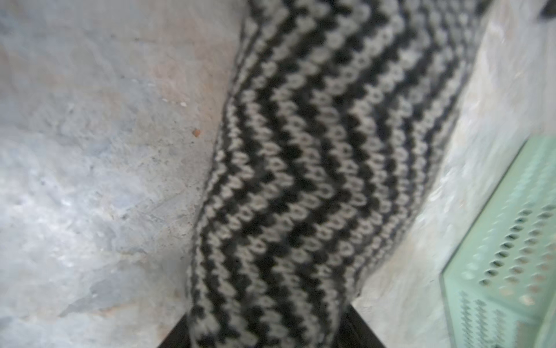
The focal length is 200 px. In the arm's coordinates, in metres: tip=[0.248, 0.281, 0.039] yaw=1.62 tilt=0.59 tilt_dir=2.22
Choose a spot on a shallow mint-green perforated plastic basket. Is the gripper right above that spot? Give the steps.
Shallow mint-green perforated plastic basket: at (499, 273)
Going straight down, the gripper lands at: (254, 264)
Gap right in the image ≈ 0.285 m
Gap up in the image ≈ -0.067 m
Image right, in the arm's axes = (cos(yaw), sin(yaw)) = (cos(1.62), sin(1.62)) = (-0.049, 0.999)
Image up, in the arm's axes = (-sin(yaw), cos(yaw)) = (-0.999, -0.049)
Move = gap right × image right + gap up × image up = 0.285 × (-0.049, 0.999) + (-0.067) × (-0.999, -0.049) = (0.053, 0.288) m
Goal = tip + move = (0.248, 0.281) + (0.053, 0.288) = (0.301, 0.569) m
Distance to move = √(0.053² + 0.288²) = 0.293 m
Lined up (within 0.02 m)? 0.293 ≥ 0.02, so no
